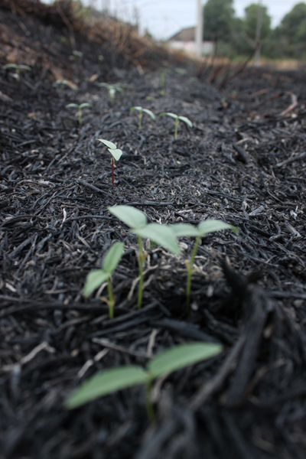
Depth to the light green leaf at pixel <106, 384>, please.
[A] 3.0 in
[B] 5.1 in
[B] 5.1 in

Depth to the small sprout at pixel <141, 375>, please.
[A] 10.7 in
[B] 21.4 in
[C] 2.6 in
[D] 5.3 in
[D] 5.3 in

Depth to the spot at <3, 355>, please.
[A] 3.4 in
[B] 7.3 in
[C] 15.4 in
[B] 7.3 in

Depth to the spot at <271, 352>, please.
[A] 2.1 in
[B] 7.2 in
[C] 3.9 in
[B] 7.2 in

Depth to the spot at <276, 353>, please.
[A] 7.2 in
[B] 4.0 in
[A] 7.2 in

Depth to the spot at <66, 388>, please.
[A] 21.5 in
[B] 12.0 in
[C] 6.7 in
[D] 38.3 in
[C] 6.7 in

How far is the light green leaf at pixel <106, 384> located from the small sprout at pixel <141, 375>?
0.6 in

